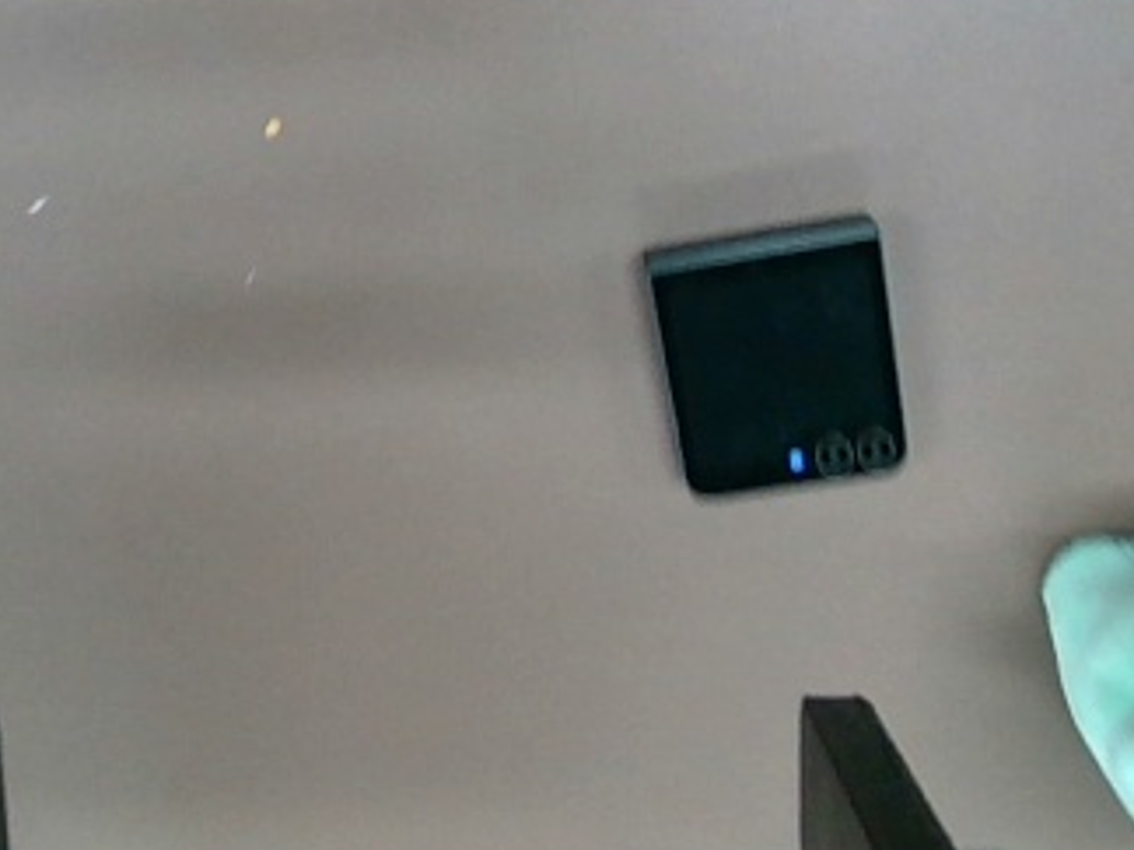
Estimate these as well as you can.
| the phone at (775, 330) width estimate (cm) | 7.0 |
